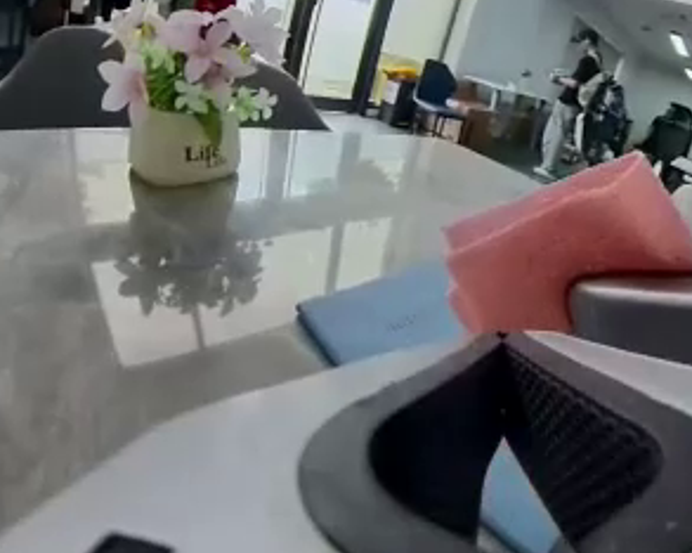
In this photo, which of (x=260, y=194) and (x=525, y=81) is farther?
(x=525, y=81)

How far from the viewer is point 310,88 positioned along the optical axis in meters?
3.165

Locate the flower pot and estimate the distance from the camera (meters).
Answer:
(185, 126), 0.358 meters

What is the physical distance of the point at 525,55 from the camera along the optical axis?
3461 mm

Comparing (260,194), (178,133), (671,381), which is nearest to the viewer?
(671,381)

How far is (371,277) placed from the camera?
0.327 m

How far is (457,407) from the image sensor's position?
0.089 meters

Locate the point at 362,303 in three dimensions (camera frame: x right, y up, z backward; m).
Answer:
(0.012, -0.021, -0.287)

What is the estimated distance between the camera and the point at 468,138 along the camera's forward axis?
309.9 centimetres

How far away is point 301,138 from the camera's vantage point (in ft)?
1.937

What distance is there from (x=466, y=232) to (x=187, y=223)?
0.292m

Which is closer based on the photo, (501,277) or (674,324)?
(674,324)

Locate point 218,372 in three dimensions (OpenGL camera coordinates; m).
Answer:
(-0.078, -0.059, -0.236)

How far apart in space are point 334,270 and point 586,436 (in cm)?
27.1

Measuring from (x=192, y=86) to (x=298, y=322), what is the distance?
0.219m

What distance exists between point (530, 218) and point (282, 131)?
565 mm

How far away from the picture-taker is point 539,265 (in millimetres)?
112

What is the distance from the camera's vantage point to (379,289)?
304 mm
